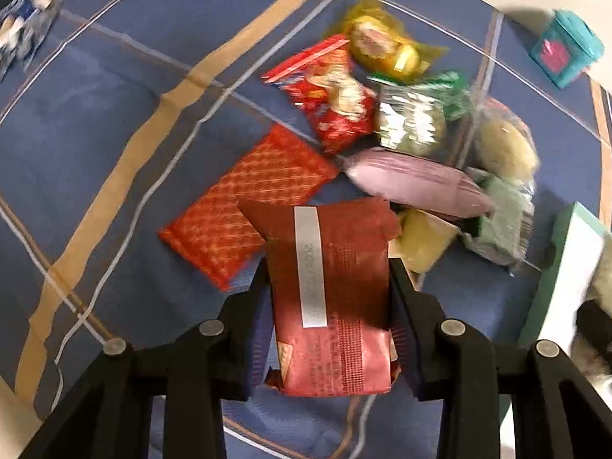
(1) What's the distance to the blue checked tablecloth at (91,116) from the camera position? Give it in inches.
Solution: Depth: 8.9 inches.
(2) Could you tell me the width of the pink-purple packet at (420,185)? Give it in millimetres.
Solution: I'd put it at 33 millimetres.
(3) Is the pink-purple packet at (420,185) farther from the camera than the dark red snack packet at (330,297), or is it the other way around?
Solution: The pink-purple packet is further.
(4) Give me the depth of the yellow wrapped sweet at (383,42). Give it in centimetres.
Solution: Depth: 25.7 centimetres.
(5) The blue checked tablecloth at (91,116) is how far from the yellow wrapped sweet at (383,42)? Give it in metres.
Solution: Close to 0.263 metres.
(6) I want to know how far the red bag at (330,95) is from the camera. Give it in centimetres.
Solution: The red bag at (330,95) sits about 23.3 centimetres away.
